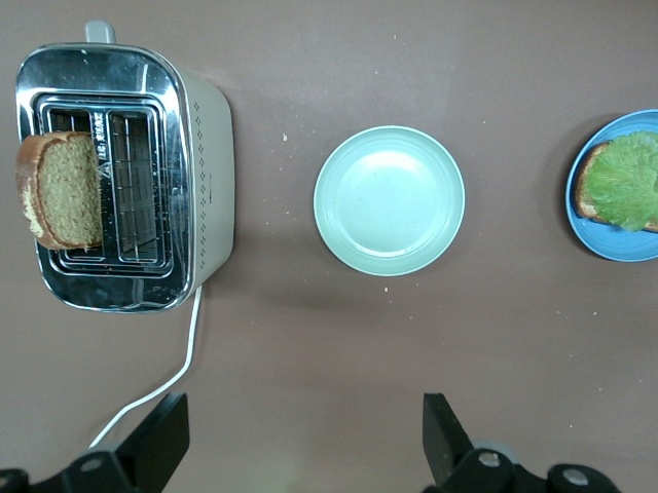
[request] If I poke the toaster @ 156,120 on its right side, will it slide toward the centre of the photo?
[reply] no
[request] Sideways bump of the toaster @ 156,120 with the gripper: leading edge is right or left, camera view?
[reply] left
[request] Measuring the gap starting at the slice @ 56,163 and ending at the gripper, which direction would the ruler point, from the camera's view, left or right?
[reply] right
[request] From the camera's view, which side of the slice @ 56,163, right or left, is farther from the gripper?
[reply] left
